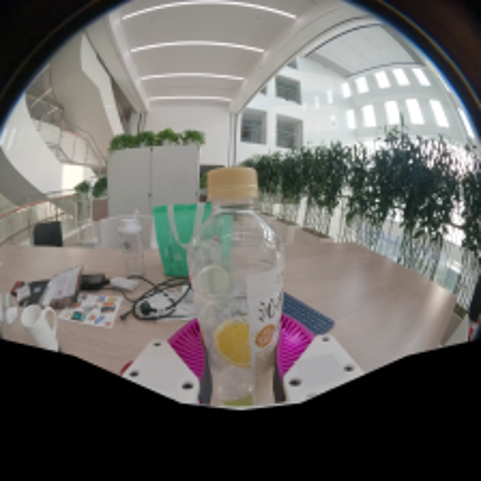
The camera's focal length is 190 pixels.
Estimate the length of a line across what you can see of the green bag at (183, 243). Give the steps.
Physical span ≈ 24.3 cm
Edge pixels: (181, 204), (185, 275)
Apparent span = √((185 - 181)² + (275 - 204)²) = 71 px
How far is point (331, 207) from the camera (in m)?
2.622
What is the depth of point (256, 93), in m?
5.426
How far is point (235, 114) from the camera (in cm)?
701.1
